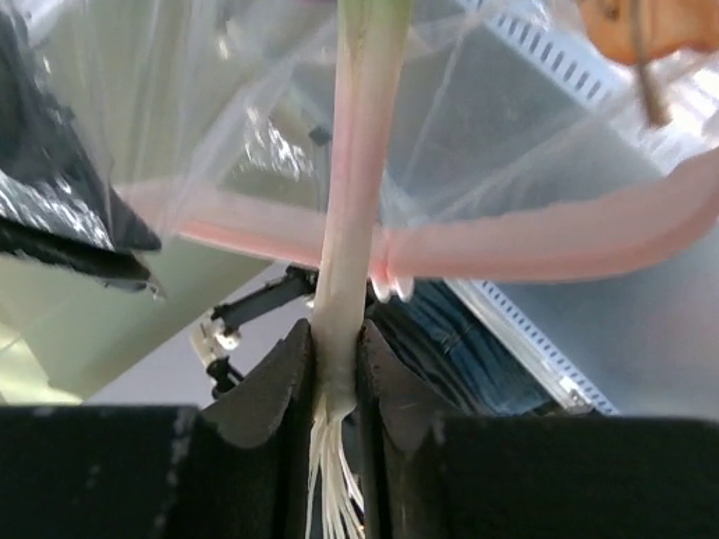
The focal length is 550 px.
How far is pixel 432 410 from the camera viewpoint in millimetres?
81

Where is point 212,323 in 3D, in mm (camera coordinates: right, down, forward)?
(-284, 105, 1046)

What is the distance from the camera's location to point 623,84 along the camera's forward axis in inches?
12.87

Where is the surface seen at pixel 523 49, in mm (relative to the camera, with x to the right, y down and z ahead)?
(109, -146, 360)

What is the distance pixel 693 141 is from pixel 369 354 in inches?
11.90

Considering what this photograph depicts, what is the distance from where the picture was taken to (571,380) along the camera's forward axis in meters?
0.704

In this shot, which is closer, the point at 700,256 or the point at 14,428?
the point at 14,428

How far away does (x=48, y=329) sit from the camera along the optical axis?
1825 millimetres

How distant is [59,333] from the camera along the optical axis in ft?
6.087

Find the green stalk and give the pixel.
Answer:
[354,181]

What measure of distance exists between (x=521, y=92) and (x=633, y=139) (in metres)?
0.078

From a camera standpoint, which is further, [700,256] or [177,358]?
[177,358]

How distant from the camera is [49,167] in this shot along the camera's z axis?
0.373ft

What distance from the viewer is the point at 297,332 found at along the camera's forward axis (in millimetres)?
125

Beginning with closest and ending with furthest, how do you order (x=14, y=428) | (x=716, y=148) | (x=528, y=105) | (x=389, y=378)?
(x=14, y=428)
(x=389, y=378)
(x=716, y=148)
(x=528, y=105)

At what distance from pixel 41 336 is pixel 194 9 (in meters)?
1.839

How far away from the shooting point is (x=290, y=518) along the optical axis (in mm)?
78

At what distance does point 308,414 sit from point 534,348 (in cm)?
64.8
